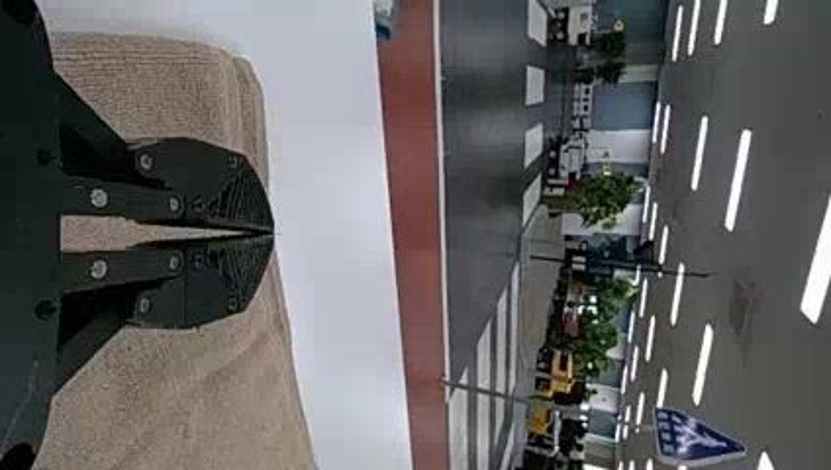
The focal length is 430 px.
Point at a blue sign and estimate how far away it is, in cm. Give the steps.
Position in the image: (694, 445)
Opposite edges: (655, 435), (742, 444)
Apparent span = √((742 - 655)² + (444 - 435)²) = 87 px
Real span ≈ 50.4 cm
Distance = focal length · real span / apparent span = 430 · 50.4 / 87 = 249.1 cm
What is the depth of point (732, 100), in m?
5.787
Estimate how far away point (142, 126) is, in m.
0.222
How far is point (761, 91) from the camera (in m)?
4.801
